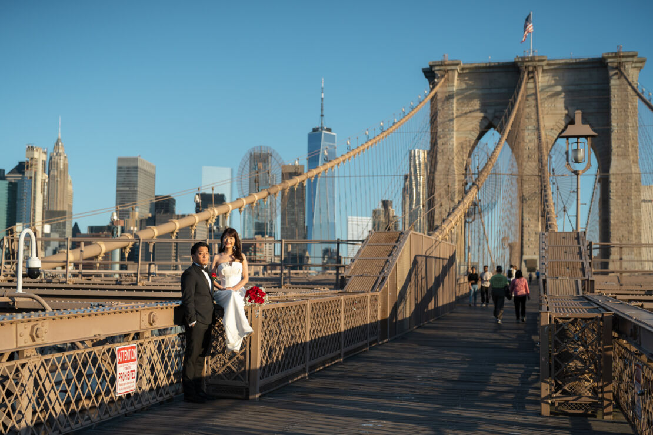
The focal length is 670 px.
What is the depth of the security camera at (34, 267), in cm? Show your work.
Opposite edges: (33, 256), (33, 279)
True size: about 34.2 cm
Size in the image = 279 - 256 = 23 px
Depth = focal length * true size / size in the image = 670 * 34.2 / 23 = 996.3 cm
